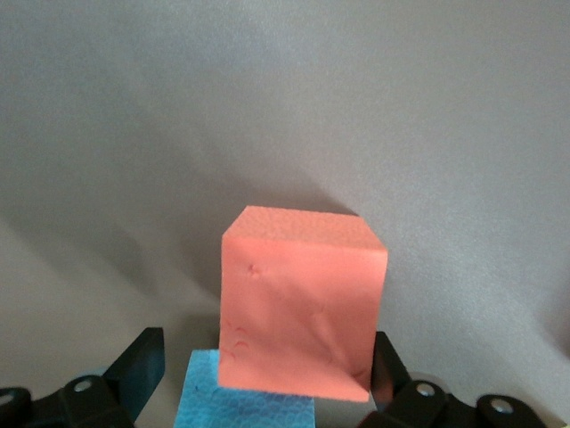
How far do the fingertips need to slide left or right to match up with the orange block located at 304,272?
0.6 inches right
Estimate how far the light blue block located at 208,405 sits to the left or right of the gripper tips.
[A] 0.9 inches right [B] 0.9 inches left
[B] 0.9 inches left
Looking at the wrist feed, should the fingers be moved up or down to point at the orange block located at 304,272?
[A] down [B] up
[B] up
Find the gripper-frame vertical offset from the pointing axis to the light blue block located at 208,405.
0.6 inches down
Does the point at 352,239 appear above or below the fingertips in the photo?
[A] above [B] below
[A] above
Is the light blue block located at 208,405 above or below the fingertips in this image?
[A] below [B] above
[A] below
